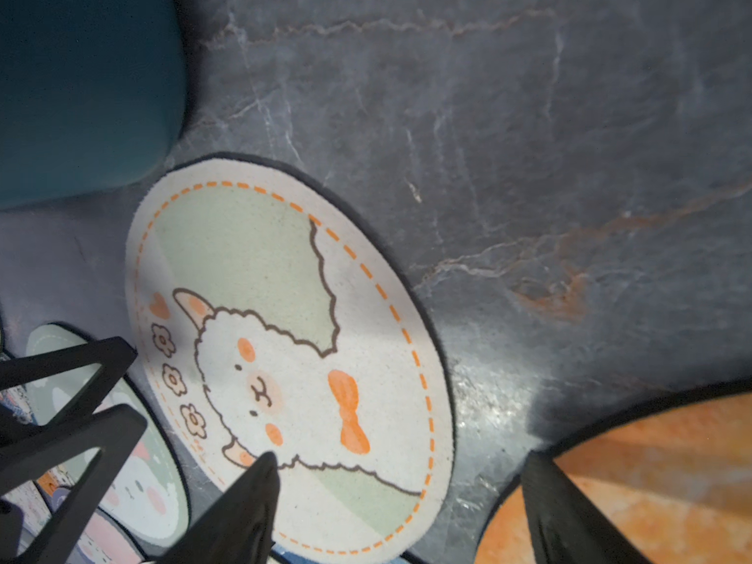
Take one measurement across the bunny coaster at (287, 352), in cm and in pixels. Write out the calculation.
True size ≈ 17.1 cm
Edge pixels: (164, 176), (414, 541)
Apparent size = sqrt((414 - 164)^2 + (541 - 176)^2) = 442 px
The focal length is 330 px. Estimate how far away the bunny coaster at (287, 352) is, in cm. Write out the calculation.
Distance = focal length * true size / apparent size = 330 * 17.1 / 442 = 12.8 cm
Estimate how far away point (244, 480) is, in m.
0.084
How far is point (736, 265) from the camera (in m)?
0.071
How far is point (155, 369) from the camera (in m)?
0.180
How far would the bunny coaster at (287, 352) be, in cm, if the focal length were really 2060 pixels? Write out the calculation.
Distance = focal length * true size / apparent size = 2060 * 17.1 / 442 = 79.7 cm
